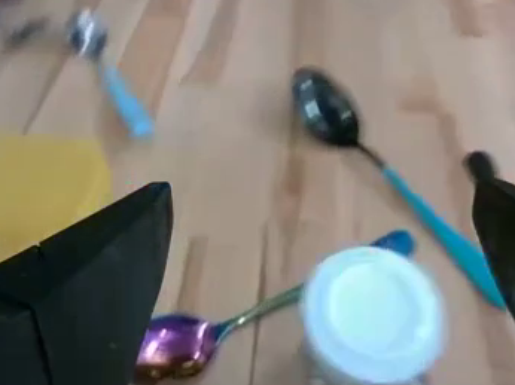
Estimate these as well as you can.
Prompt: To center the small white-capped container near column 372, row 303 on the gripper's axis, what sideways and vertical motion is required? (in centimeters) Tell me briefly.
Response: Move 1.6 centimeters to the right and 5.2 centimeters down.

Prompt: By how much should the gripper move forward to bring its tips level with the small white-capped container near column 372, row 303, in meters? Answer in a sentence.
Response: To be level with the small white-capped container near column 372, row 303, the gripper must still advance 0.029 meters.

